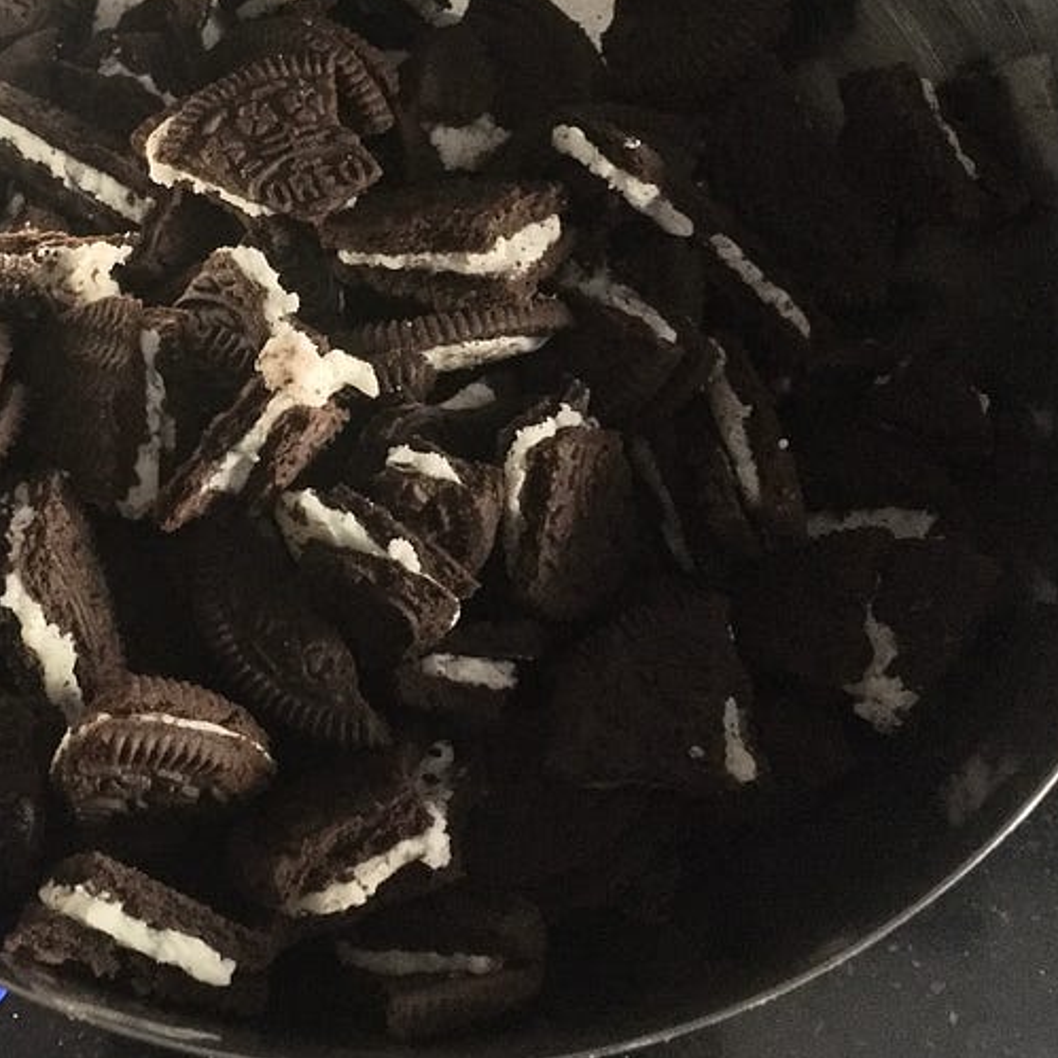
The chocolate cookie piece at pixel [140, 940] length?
1.4 in

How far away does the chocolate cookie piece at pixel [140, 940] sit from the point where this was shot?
13.3 in

